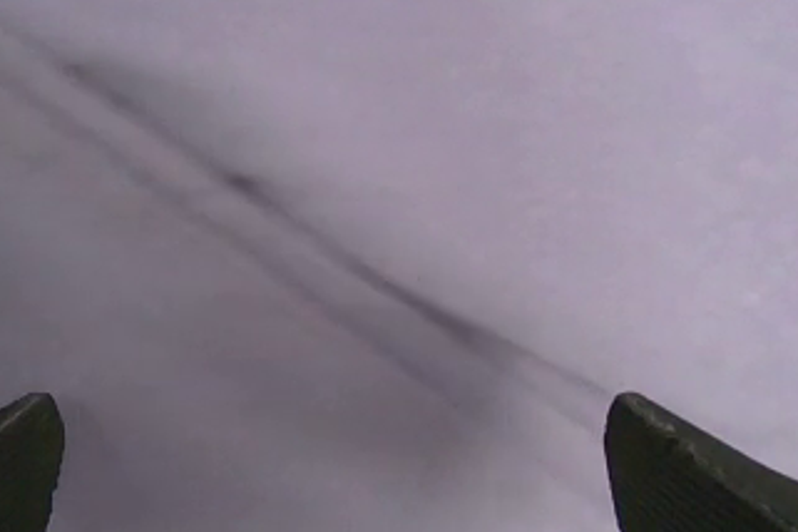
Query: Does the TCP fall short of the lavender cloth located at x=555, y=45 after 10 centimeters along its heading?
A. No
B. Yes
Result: A.
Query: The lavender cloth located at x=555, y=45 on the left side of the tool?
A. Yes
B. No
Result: B.
